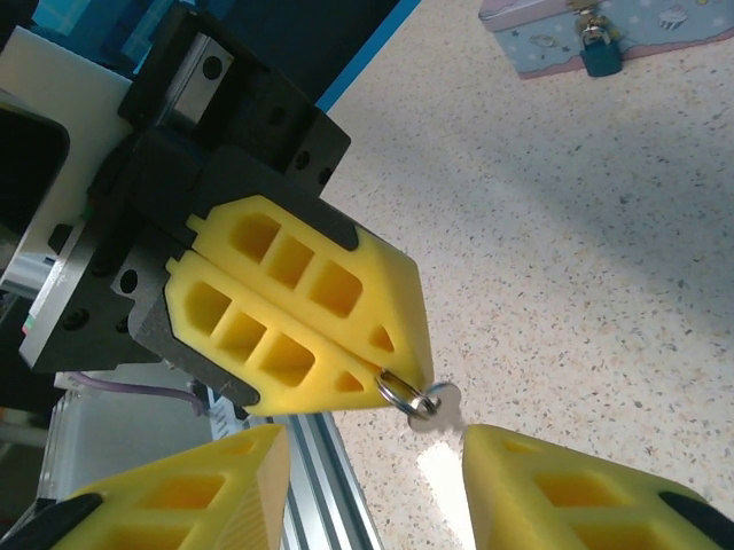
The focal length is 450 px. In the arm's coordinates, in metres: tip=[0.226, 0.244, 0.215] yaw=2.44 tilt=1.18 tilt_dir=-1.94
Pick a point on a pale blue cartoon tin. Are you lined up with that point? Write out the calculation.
Pale blue cartoon tin: pixel (536, 34)
Spot straight below the gripper: (628, 526)
Offset right in the image: about 0.051 m, ignoring height (the point only appears left of the landing spot because of the viewpoint)
Offset up in the image: about 0.341 m
Image right, in the arm's axes = (cos(yaw), sin(yaw)) = (cos(2.44), sin(2.44)) = (-0.764, 0.645)
Image up, in the arm's axes = (-sin(yaw), cos(yaw)) = (-0.645, -0.764)
Move = offset right * image right + offset up * image up = 0.051 * (-0.764, 0.645) + 0.341 * (-0.645, -0.764) = (-0.259, -0.228) m
Goal = tip + move = (0.226, 0.244) + (-0.259, -0.228) = (-0.033, 0.016) m
Length of the move = sqrt((-0.259)^2 + (-0.228)^2) = 0.345 m
Lined up (within 0.02 m)? 0.345 >= 0.02, so no
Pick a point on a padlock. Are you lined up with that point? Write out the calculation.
Padlock: pixel (600, 54)
Spot straight below the gripper: (628, 526)
Offset right in the image: about 0.084 m, ignoring height (the point only appears left of the landing spot because of the viewpoint)
Offset up in the image: about 0.308 m
Image right, in the arm's axes = (cos(yaw), sin(yaw)) = (cos(2.44), sin(2.44)) = (-0.764, 0.645)
Image up, in the arm's axes = (-sin(yaw), cos(yaw)) = (-0.645, -0.764)
Move = offset right * image right + offset up * image up = 0.084 * (-0.764, 0.645) + 0.308 * (-0.645, -0.764) = (-0.263, -0.181) m
Goal = tip + move = (0.226, 0.244) + (-0.263, -0.181) = (-0.037, 0.063) m
Length of the move = sqrt((-0.263)^2 + (-0.181)^2) = 0.319 m
Lined up (within 0.02 m)? 0.319 >= 0.02, so no
